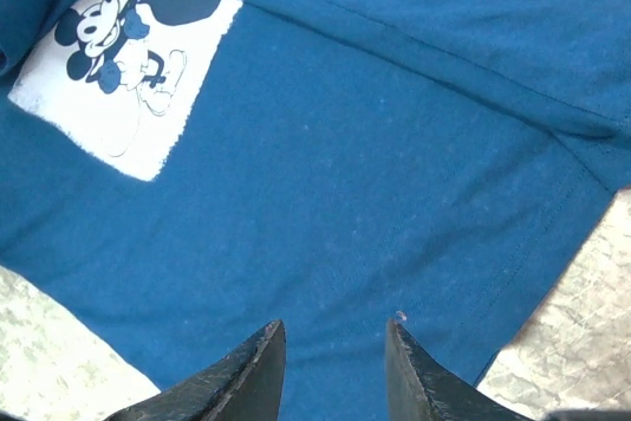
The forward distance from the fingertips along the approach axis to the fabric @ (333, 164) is 154 millimetres.
